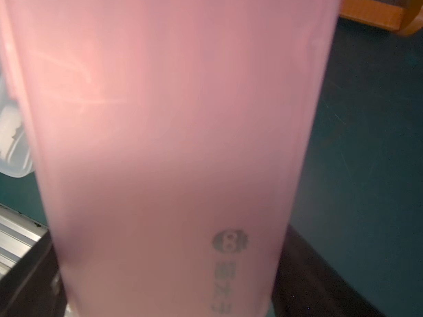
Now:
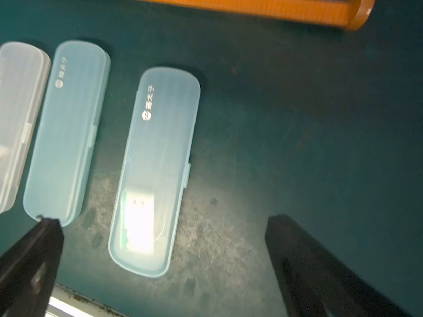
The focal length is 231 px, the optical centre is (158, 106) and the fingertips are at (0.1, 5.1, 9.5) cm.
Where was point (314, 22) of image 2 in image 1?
[366, 22]
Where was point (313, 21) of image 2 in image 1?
[365, 21]
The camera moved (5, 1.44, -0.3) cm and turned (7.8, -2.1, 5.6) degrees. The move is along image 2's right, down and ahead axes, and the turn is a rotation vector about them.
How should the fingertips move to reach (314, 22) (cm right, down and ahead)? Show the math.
Match in image 1: (366, 22)
Lens distortion: small
With the camera's turn undone = (366, 22) rotated by (-7.8, 2.1, -5.6) degrees = (364, 34)
Parallax in x = 364 - 314 = 50 px
Pixels from centre = 364 - 158 = 206 px
Depth = (focal length * move right - pixels from centre * move ahead) / parallax = (231 * 5 - 206 * (-0.3)) / 50 = (1155 - (-61.8)) / 50 = 1216.8 / 50 = 24.3 cm
Right of the camera ≈ 16.4 cm
Down from the camera ≈ -8.2 cm
From the fingertips = (right, down, depth) - fingertips = (16.4, -8.2, 24.3) - (0.1, 5.1, 9.5) = (16.3, -13.3, 14.8) cm
Is that point where the fingertips would close? no
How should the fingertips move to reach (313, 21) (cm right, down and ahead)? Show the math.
Match in image 1: (365, 21)
Lens distortion: small
With the camera's turn undone = (365, 21) rotated by (-7.8, 2.1, -5.6) degrees = (363, 33)
Parallax in x = 363 - 313 = 50 px
Pixels from centre = 363 - 158 = 205 px
Depth = (focal length * move right - pixels from centre * move ahead) / parallax = (231 * 5 - 205 * (-0.3)) / 50 = (1155 - (-61.5)) / 50 = 1216.5 / 50 = 24.3 cm
Right of the camera ≈ 16.3 cm
Down from the camera ≈ -8.3 cm
From the fingertips = (right, down, depth) - fingertips = (16.3, -8.3, 24.3) - (0.1, 5.1, 9.5) = (16.2, -13.4, 14.8) cm
Is that point where the fingertips would close? no
